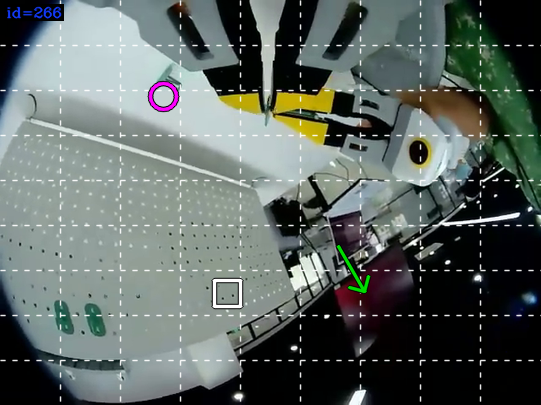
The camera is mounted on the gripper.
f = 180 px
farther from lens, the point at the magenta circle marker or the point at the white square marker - The point at the white square marker
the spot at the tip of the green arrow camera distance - 57 cm
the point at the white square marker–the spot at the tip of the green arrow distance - 58 cm
